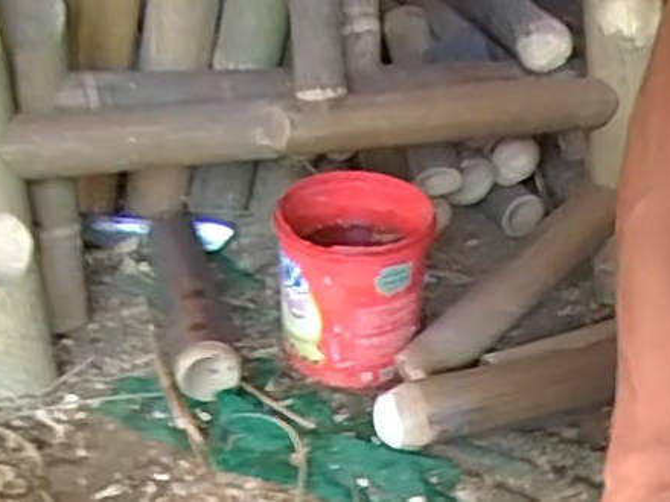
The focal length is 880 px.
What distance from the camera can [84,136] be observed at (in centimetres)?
73.0

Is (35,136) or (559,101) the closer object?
(35,136)

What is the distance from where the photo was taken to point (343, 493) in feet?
2.214

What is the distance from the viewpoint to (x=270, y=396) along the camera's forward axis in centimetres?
76.4

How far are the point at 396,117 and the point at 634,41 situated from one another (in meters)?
0.294

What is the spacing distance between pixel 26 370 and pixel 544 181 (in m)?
0.638

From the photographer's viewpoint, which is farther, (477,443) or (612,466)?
(477,443)

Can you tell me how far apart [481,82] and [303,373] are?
1.089 ft

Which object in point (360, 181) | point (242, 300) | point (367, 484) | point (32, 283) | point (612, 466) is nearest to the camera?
point (612, 466)

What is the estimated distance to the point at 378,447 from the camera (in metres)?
0.701

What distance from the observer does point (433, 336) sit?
2.556ft

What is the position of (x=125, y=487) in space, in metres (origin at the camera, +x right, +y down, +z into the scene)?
(-0.165, 0.186, 0.694)

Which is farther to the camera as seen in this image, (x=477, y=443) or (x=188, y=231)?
(x=188, y=231)

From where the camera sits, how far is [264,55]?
0.918 metres

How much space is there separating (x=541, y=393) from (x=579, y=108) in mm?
311

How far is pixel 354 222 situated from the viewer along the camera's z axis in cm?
84.5

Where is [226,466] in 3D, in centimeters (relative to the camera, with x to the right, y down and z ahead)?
(-8.7, 17.2, 70.3)

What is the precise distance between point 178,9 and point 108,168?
0.184m

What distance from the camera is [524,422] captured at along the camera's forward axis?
0.736m

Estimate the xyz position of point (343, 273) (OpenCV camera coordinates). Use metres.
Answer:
(0.007, 0.018, 0.731)

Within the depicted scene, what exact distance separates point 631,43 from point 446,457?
48.4 cm

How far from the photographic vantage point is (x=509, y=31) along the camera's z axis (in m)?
0.905

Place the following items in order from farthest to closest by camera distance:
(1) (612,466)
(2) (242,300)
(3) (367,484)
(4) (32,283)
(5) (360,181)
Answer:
1. (2) (242,300)
2. (5) (360,181)
3. (4) (32,283)
4. (3) (367,484)
5. (1) (612,466)
